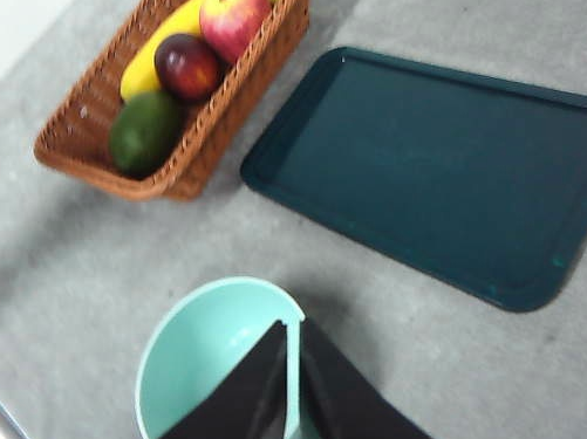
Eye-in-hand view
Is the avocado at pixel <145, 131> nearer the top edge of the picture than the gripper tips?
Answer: Yes.
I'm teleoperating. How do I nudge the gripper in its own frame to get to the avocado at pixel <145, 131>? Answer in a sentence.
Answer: Move 5.0 in to the left, 1.2 in down and 13.9 in forward.
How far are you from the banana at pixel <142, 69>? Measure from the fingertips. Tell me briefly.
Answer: Estimated at 17.7 in.
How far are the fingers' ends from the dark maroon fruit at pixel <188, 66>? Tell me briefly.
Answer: Approximately 15.8 in.
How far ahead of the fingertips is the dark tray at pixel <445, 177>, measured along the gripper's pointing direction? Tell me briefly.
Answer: Looks like 10.3 in.
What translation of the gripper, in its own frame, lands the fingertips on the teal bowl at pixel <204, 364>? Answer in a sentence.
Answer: Shift 2.4 in to the left, 6.2 in down and 7.7 in forward.
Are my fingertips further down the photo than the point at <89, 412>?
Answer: No.
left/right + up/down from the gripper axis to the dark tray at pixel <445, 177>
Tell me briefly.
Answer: Move 4.4 in to the right and 1.7 in down.
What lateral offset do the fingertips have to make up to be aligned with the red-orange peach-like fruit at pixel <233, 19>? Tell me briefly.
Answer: It comes to 2.0 in to the left.
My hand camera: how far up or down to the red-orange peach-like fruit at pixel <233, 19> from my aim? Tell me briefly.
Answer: You need 2.4 in up.
